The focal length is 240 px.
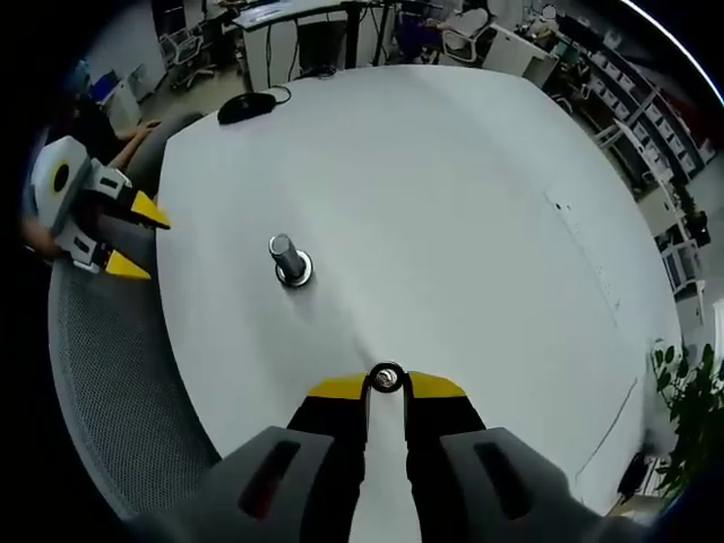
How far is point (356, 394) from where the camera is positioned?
3.22 inches

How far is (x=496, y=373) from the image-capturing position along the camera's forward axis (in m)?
0.215

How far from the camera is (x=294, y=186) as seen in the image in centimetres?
26.6

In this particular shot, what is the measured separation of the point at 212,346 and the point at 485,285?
0.302 metres

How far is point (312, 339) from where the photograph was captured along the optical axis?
0.211 m

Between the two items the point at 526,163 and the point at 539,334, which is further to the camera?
the point at 526,163

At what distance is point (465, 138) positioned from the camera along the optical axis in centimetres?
33.4

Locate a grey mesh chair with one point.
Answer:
(108,373)

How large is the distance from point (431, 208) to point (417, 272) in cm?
8.4

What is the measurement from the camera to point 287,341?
0.682ft

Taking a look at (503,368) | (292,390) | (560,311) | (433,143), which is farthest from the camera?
(433,143)

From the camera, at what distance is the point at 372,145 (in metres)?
0.302

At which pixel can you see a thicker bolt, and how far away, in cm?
(287,258), 17.8 cm

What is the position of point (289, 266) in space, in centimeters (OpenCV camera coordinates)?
(-7.3, -0.4, 19.2)

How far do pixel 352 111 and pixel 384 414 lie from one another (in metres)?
0.422

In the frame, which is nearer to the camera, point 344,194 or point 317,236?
point 317,236

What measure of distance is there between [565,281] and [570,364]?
0.394 feet

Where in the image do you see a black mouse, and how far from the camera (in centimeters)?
(244,105), 29.3 centimeters

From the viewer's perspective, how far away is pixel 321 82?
14.42 inches

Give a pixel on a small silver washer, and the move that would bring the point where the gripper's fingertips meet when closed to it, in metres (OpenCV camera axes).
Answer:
(387, 379), offset (-0.005, 0.002, -0.010)

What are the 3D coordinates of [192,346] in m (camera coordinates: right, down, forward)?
(-0.195, 0.081, 0.191)
